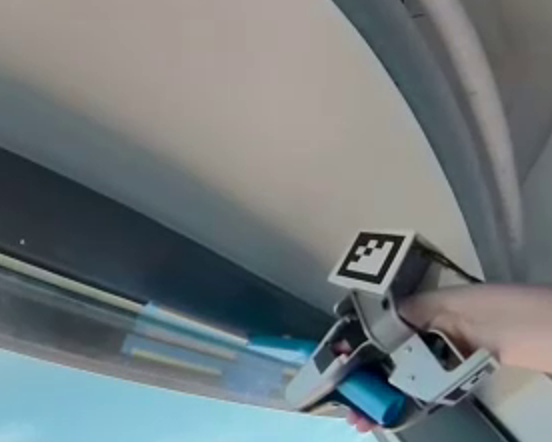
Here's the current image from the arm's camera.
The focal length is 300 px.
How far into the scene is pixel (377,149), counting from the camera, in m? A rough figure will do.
0.40 m

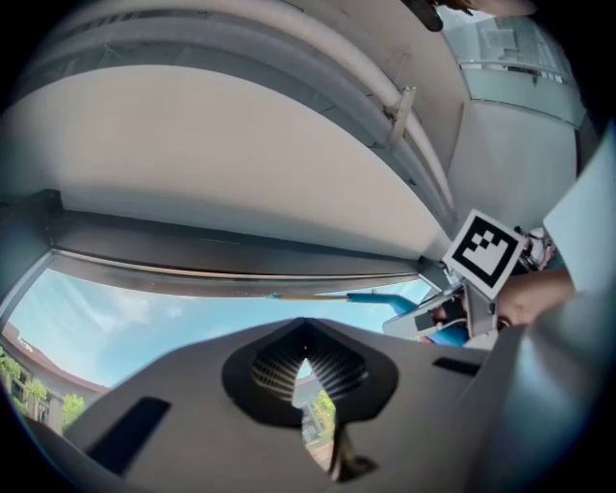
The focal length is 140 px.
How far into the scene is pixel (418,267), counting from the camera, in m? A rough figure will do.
0.87 m

